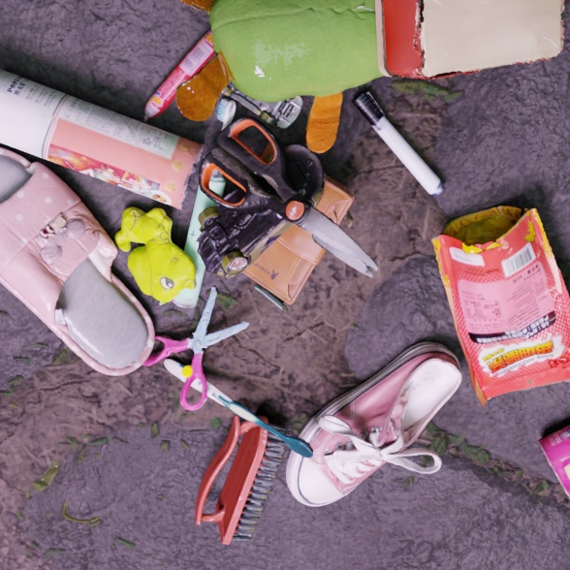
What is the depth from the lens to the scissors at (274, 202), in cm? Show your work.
Edges: (204, 264), (376, 265)
Real size parallel to the image plane ≈ 15.6 cm
Apparent size = √((376 − 204)² + (265 − 264)²) = 172 px
Focal length ≈ 890 px
Distance from the camera = focal length × real size ÷ apparent size = 890 × 15.6 ÷ 172 = 80.7 cm
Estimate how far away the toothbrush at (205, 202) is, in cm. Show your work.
Edges: (228, 100), (184, 309)
Real size parallel to the image plane ≈ 21.8 cm
Apparent size = √((228 − 184)² + (309 − 100)²) = 214 px
Distance from the camera = focal length × real size ÷ apparent size = 890 × 21.8 ÷ 214 = 90.7 cm
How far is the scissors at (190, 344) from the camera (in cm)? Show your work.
Edges: (143, 365), (217, 296)
Real size parallel to the image plane ≈ 10.7 cm
Apparent size = √((217 − 143)² + (365 − 296)²) = 101 px
Distance from the camera = focal length × real size ÷ apparent size = 890 × 10.7 ÷ 101 = 94.3 cm
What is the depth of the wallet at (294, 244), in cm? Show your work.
Edges: (316, 154), (266, 291)
Real size parallel to the image plane ≈ 14.7 cm
Apparent size = √((316 − 266)² + (291 − 154)²) = 146 px
Distance from the camera = focal length × real size ÷ apparent size = 890 × 14.7 ÷ 146 = 89.6 cm
